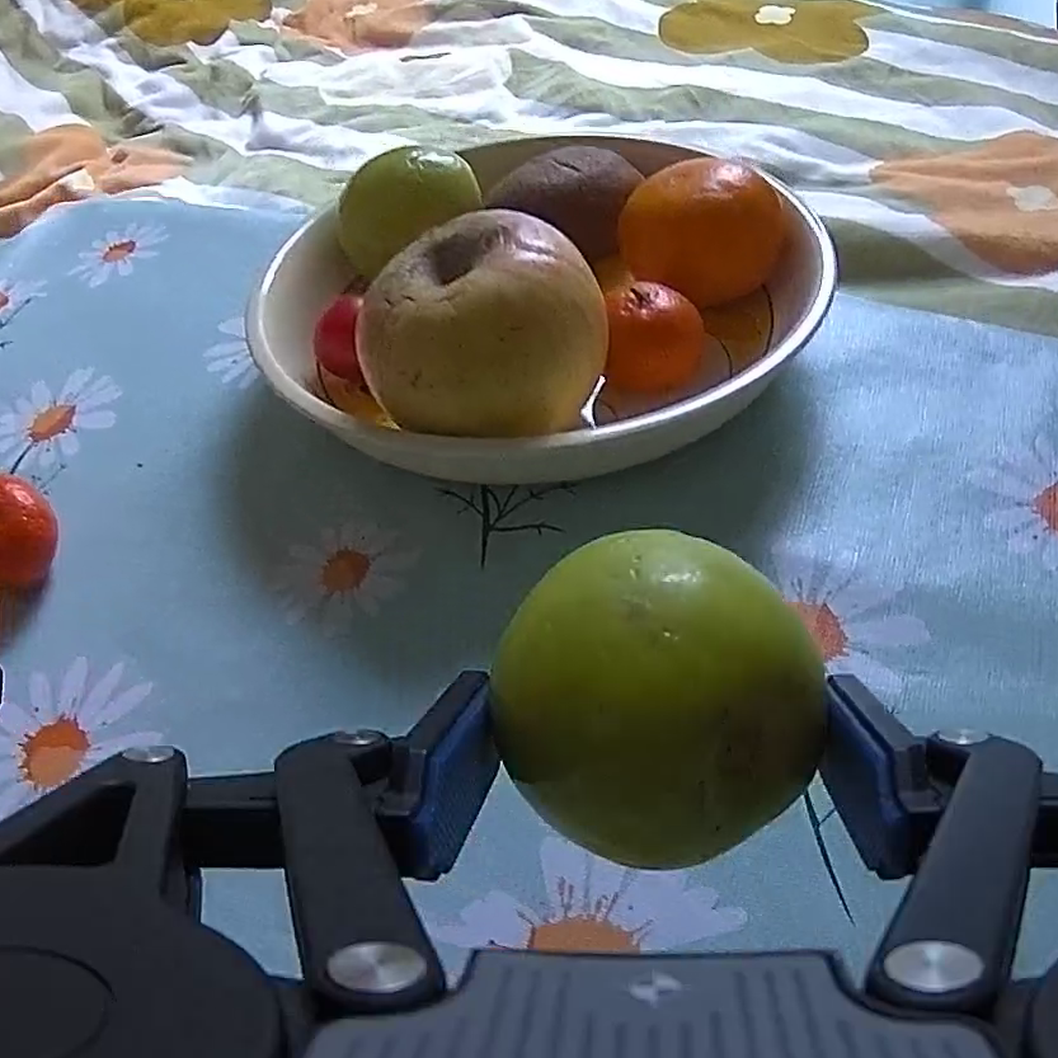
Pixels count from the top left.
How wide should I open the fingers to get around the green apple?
44 mm.
